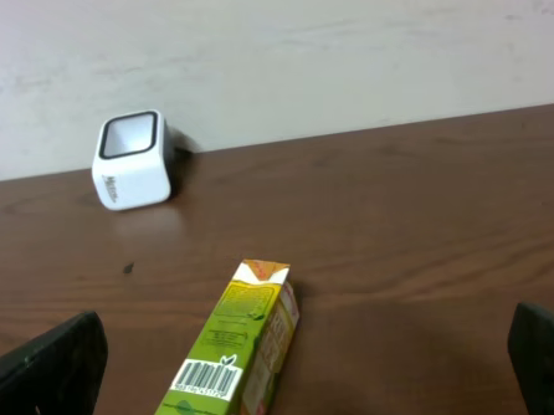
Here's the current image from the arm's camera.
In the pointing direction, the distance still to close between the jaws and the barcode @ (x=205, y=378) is 8.5 cm.
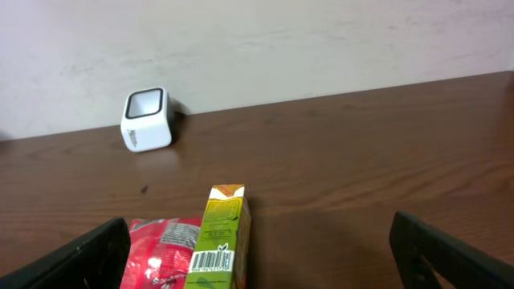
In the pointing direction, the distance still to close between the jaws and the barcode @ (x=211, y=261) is 8.3 cm.
